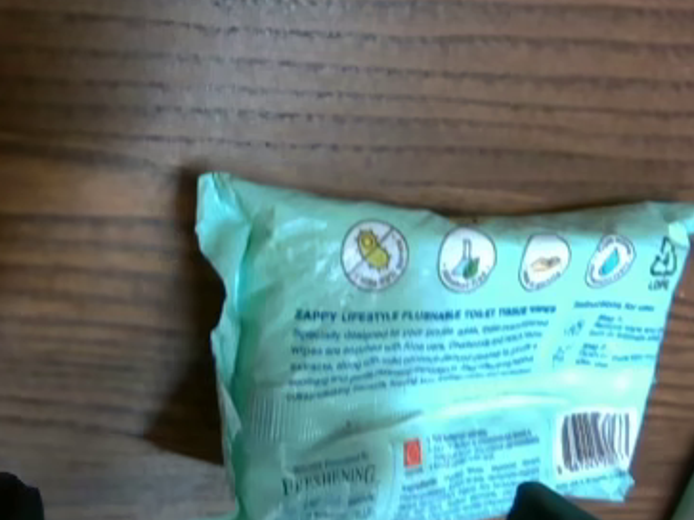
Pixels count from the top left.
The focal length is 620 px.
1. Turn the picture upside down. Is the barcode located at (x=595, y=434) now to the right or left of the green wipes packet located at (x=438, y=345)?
Left
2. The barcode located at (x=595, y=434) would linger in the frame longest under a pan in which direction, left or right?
Right
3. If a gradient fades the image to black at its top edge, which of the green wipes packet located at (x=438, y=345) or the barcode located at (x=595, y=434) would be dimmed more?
The green wipes packet
